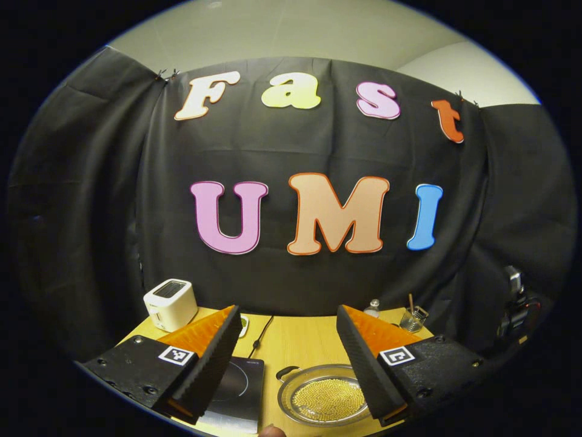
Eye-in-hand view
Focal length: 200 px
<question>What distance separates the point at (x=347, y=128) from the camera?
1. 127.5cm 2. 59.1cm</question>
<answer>2.</answer>
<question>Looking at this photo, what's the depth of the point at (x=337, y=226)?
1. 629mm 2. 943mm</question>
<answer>1.</answer>
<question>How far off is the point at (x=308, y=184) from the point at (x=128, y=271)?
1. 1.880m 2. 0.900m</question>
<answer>2.</answer>
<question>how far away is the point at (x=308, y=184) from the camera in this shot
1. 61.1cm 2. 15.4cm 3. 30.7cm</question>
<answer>1.</answer>
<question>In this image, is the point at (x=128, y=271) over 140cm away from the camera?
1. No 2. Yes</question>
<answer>1.</answer>
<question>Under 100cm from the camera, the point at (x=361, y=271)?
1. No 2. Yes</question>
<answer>2.</answer>
